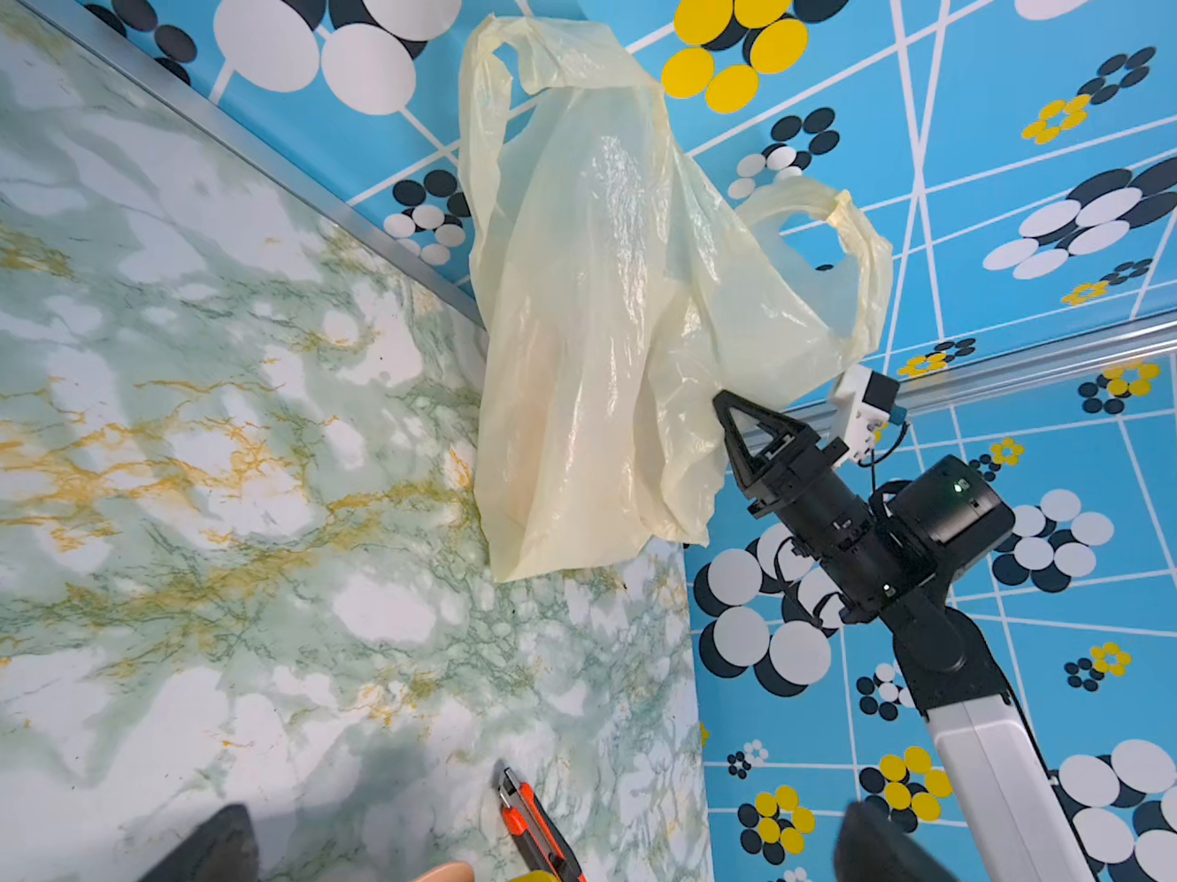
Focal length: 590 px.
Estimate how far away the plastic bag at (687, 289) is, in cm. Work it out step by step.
Actual size ≈ 29.5 cm
Edges: (478, 300), (889, 280)
Size in the image = √((889 - 478)² + (300 - 280)²) = 411 px
Distance = focal length × actual size / size in the image = 590 × 29.5 / 411 = 42.3 cm
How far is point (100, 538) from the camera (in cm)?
26.3
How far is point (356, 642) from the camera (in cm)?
36.7
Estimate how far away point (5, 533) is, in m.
0.236
